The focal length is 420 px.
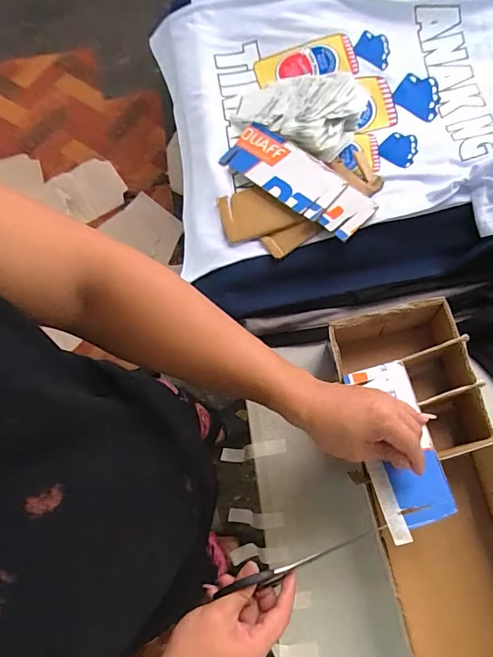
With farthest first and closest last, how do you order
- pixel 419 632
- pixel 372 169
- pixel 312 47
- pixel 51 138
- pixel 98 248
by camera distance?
pixel 51 138, pixel 312 47, pixel 372 169, pixel 419 632, pixel 98 248

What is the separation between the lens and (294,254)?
575mm

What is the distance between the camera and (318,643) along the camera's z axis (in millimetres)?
452

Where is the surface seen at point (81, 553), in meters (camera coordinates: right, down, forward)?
(-0.105, 0.155, 0.291)

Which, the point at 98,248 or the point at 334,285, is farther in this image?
the point at 334,285

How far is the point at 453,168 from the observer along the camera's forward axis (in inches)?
21.53

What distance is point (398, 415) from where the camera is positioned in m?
0.37

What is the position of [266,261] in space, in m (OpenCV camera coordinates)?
(0.037, -0.084, 0.582)

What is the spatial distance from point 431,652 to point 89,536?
42.3cm

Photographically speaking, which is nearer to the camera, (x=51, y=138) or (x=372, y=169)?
(x=372, y=169)

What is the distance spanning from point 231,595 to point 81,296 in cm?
29.3

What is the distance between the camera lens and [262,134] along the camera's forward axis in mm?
644

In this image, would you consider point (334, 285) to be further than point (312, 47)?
No

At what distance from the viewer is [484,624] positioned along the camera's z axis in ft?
1.38

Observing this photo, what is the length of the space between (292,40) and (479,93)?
30.0 cm

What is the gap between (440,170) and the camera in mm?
555

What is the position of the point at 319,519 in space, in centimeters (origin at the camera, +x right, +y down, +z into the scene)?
(9.6, 24.1, 48.8)

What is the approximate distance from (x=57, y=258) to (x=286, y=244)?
0.33m

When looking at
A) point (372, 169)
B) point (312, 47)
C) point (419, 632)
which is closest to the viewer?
point (419, 632)

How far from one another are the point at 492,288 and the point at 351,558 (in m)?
0.40

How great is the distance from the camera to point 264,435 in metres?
0.55

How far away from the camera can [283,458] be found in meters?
0.53

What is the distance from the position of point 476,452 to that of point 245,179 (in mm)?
475
